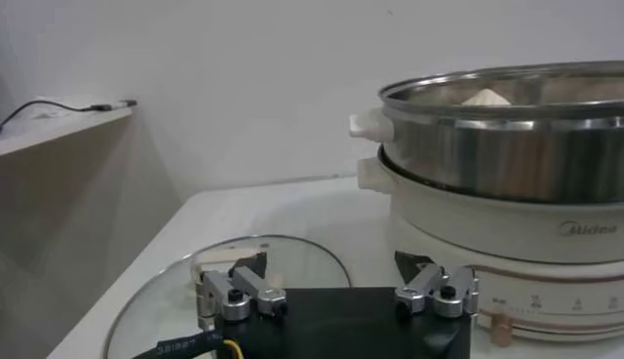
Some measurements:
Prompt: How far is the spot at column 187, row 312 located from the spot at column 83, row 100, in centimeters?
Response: 57.3 cm

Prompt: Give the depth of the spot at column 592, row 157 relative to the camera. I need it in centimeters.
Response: 21.3 cm

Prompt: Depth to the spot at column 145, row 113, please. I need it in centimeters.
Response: 69.8 cm

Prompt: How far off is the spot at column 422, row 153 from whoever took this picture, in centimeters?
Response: 28.4 cm

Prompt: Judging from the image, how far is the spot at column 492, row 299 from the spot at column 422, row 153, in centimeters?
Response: 14.1 cm

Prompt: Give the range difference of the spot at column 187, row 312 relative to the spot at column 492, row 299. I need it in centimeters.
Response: 10.5 cm

